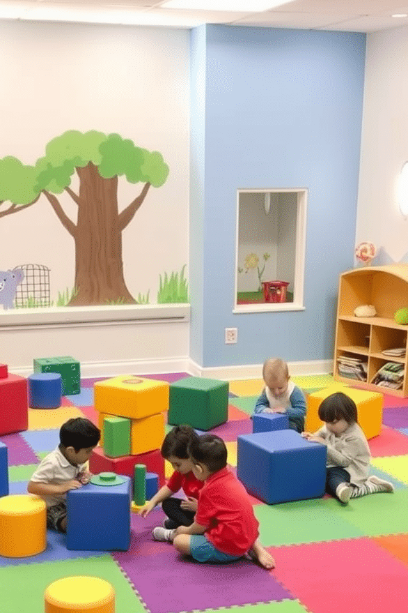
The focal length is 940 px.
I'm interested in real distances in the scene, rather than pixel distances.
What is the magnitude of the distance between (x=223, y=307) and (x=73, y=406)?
226cm

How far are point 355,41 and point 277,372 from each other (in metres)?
4.77

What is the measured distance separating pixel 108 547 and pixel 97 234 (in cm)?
544

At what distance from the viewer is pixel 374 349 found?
1057cm

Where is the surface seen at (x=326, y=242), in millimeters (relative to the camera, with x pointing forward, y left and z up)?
(11186, -1419, 738)

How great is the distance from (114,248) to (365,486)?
481cm

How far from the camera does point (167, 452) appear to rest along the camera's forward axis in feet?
19.3

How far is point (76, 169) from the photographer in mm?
10558

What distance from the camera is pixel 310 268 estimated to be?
11.1 meters

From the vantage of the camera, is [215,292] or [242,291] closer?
[215,292]

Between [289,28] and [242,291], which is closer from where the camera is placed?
[289,28]

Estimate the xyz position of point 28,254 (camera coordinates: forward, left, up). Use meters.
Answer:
(10.48, 1.94, 0.58)

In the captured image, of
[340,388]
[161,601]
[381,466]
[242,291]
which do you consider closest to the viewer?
[161,601]

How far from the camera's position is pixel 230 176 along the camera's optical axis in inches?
418

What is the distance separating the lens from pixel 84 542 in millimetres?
5813

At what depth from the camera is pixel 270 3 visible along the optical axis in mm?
9145

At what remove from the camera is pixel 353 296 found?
11.0 metres

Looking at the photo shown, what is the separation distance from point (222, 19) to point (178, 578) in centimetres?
641

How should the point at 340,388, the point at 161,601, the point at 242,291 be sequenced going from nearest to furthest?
the point at 161,601, the point at 340,388, the point at 242,291

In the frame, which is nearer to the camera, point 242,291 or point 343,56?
point 343,56

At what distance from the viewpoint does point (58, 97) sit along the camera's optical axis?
34.1ft

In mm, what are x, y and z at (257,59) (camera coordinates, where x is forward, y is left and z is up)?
(10534, -570, 2656)

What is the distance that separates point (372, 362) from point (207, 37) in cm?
395
